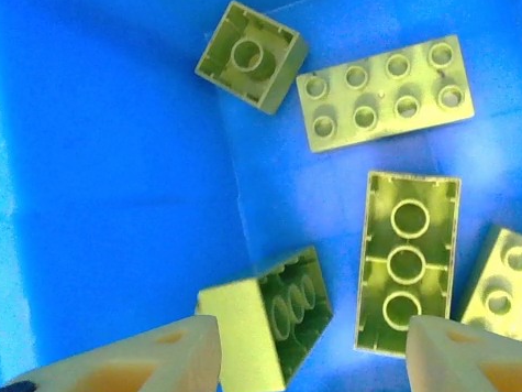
The breadth of the lime-green plastic brick @ <254, 55> is about 0.036 m.
The vector from the lime-green plastic brick @ <254, 55> to the blue bin @ <120, 187> has a length of 0.083 m.
